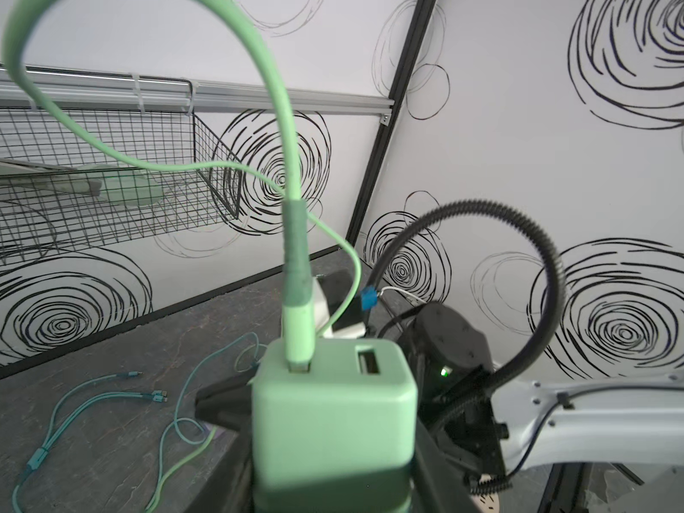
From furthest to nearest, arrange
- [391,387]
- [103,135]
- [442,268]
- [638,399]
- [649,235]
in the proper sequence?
[442,268] > [649,235] > [103,135] > [638,399] > [391,387]

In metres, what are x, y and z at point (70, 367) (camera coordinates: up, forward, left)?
(-0.181, 0.483, 0.475)

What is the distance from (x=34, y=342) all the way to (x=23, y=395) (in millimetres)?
97

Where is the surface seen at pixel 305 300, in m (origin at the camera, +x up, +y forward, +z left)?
(-0.010, 0.068, 0.009)

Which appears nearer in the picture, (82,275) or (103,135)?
(103,135)

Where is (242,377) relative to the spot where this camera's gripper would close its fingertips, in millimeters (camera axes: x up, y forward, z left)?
(-37, 129, 75)

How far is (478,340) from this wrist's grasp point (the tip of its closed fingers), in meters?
0.183

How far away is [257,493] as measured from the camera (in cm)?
7.0

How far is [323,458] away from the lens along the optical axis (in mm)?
67

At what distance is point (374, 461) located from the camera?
68 mm

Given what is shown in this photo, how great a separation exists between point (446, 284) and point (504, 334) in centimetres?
18.1

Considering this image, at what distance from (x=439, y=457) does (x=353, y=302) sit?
13.5cm

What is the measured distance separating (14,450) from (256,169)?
57.0cm

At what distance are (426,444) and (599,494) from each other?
767mm

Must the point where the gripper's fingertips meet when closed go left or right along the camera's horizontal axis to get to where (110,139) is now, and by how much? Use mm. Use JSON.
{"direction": "left", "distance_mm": 328}

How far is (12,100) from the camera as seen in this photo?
310mm

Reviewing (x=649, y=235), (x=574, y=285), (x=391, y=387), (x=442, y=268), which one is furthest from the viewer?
(x=442, y=268)

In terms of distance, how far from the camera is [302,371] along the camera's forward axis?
0.070m

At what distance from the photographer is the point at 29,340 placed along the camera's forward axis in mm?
490

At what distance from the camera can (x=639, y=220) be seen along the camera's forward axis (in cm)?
51.6

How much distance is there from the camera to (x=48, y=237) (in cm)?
44.1

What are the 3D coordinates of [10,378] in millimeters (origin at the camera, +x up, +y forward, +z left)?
(-186, 449, 544)

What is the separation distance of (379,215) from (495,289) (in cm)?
38.5

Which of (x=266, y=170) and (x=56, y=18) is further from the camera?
(x=266, y=170)

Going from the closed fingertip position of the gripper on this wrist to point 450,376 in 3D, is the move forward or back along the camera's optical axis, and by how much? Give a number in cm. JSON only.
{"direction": "forward", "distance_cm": 12.2}

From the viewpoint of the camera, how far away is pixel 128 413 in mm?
457
